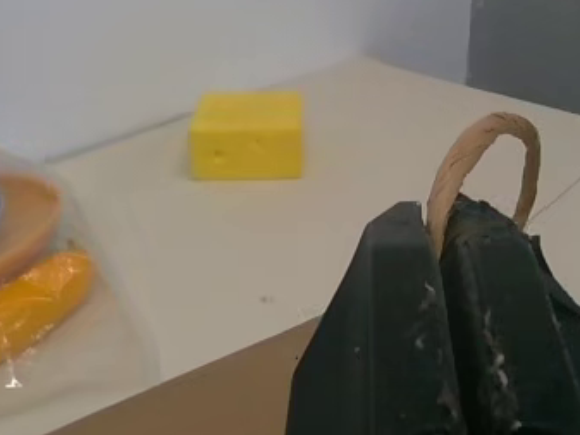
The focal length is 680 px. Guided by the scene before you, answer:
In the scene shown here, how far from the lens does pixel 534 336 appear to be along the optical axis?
63 millimetres

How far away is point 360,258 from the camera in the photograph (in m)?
0.077

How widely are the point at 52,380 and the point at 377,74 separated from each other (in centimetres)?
55.2

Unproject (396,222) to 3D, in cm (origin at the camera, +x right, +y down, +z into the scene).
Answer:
(1.3, 0.1, 8.2)

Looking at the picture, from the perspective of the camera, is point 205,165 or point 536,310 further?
point 205,165

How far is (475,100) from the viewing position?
2.437 ft

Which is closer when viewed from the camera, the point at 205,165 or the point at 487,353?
the point at 487,353

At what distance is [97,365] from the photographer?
39.6 cm

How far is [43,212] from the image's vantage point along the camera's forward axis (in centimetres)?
47.9

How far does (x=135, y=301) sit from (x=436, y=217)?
1.250 feet

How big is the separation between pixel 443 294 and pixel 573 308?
14 millimetres

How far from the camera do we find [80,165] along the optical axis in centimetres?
63.2

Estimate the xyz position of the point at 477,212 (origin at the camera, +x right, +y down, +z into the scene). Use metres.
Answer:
(0.024, -0.001, 0.085)

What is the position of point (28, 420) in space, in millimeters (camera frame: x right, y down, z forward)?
(-129, 101, 367)

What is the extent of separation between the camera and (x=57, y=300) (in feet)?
1.366

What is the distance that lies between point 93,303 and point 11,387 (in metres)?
0.074

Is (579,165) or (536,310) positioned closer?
(536,310)

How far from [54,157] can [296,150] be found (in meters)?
0.229

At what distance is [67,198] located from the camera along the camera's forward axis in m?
0.566

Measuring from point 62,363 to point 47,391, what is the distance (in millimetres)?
20

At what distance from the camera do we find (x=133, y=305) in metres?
0.443
